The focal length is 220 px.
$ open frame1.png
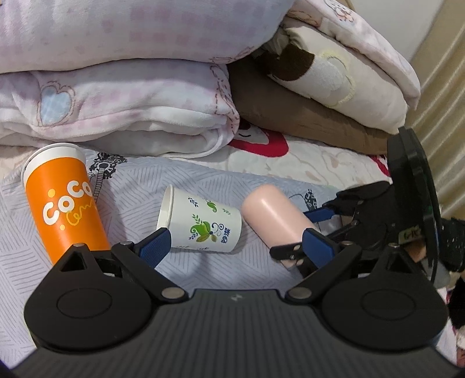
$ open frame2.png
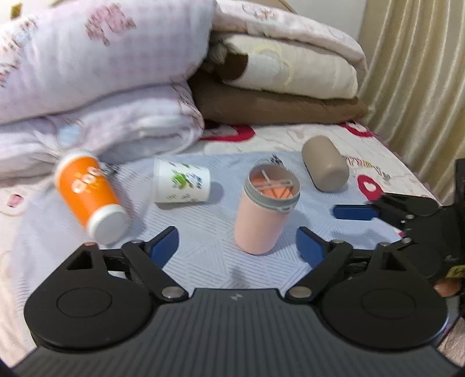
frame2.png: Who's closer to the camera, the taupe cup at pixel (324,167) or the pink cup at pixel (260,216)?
the pink cup

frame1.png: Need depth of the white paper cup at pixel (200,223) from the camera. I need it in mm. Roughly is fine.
about 200 mm

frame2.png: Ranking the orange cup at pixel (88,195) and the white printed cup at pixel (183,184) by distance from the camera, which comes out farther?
the white printed cup

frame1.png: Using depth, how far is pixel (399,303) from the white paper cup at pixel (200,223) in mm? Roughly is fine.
about 177 mm

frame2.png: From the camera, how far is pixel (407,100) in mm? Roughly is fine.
about 793 mm

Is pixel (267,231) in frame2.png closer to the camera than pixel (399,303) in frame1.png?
no

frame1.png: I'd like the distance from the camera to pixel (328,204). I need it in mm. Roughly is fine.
about 256 mm

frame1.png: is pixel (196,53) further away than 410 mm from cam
no

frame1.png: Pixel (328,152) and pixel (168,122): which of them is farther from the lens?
pixel (328,152)

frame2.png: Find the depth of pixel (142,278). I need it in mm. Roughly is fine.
about 65 mm

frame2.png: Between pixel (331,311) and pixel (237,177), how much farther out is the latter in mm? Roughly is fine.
about 351 mm

